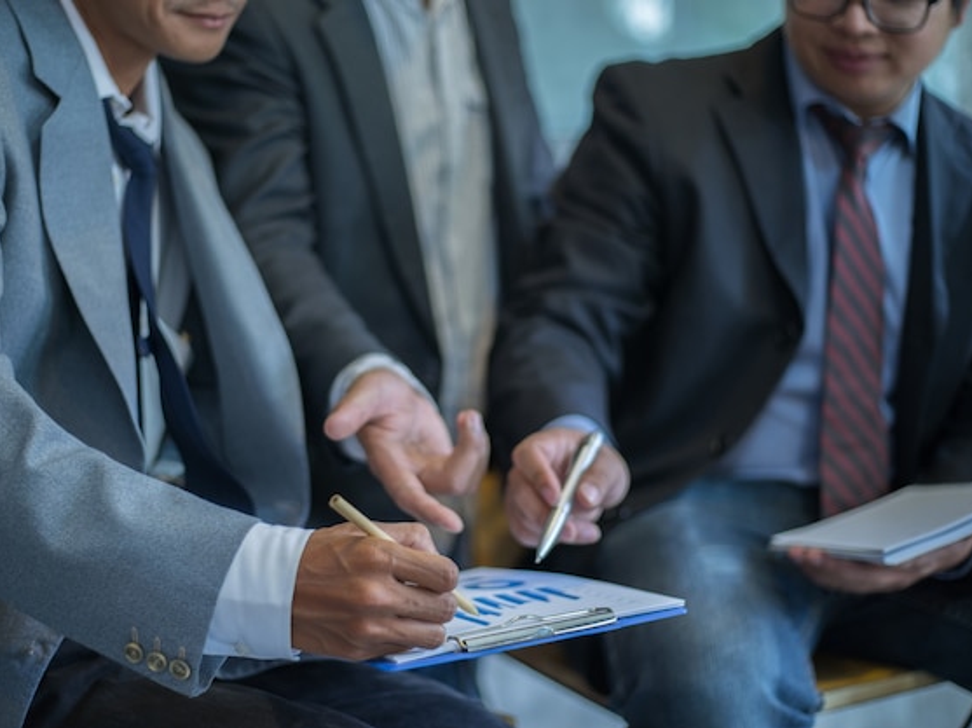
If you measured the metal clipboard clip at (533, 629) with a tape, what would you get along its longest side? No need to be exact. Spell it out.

eleven centimetres

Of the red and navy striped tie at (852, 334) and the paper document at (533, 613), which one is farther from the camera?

the red and navy striped tie

